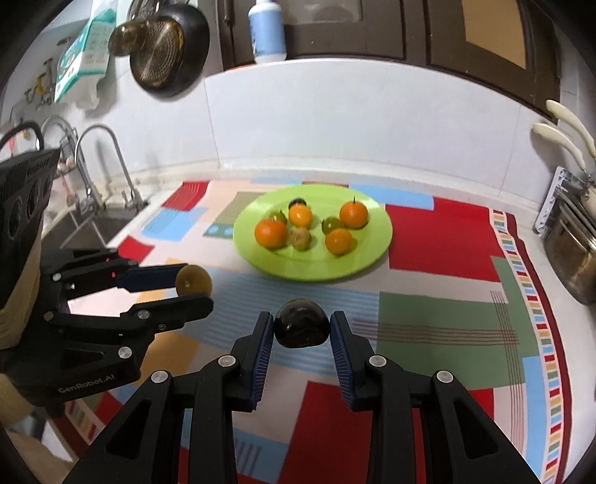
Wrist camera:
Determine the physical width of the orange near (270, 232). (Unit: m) Roughly 0.040 m
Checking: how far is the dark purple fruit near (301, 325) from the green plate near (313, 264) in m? Roughly 0.151 m
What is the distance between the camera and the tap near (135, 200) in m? Roughly 0.438 m
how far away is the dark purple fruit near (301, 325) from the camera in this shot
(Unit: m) Roughly 0.110 m
